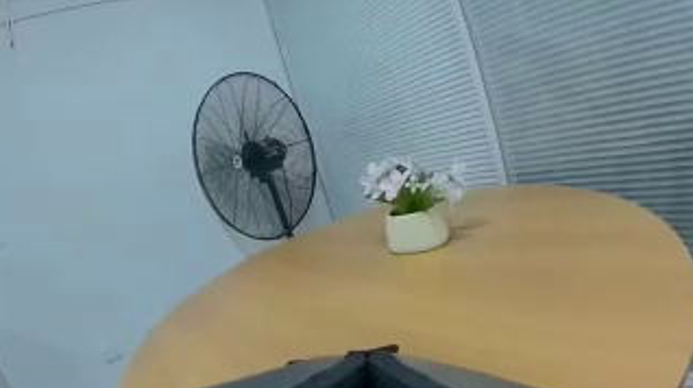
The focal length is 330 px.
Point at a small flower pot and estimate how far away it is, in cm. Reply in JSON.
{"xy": [412, 234], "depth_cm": 61.8}
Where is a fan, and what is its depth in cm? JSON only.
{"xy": [253, 149], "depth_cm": 144.8}
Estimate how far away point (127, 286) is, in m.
1.370
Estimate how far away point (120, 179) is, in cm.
138.2
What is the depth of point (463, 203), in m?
0.855
